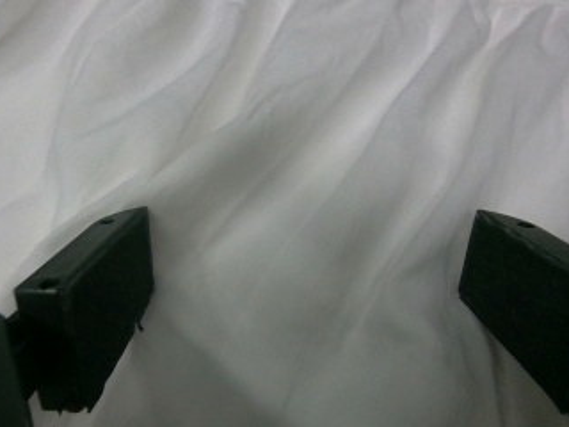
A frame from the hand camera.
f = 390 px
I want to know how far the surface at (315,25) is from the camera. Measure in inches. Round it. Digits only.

6

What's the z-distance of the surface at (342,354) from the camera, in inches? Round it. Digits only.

4

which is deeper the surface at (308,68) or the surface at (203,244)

surface at (308,68)

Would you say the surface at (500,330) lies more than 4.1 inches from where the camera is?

No

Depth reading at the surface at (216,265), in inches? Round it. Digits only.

4

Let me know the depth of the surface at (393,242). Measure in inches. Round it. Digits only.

4

